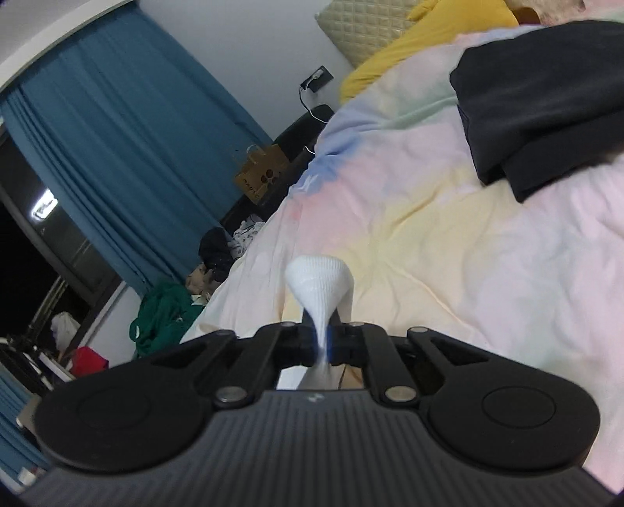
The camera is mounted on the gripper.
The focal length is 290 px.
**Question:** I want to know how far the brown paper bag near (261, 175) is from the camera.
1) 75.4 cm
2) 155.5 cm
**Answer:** 2

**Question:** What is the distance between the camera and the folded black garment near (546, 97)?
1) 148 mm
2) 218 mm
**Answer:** 2

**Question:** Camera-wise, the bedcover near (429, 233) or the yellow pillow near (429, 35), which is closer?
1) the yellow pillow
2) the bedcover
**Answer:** 2

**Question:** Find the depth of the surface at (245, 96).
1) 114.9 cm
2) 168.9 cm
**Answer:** 2

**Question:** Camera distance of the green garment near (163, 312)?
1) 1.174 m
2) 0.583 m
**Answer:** 1

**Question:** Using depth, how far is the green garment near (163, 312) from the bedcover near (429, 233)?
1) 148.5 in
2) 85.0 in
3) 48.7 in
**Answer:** 3

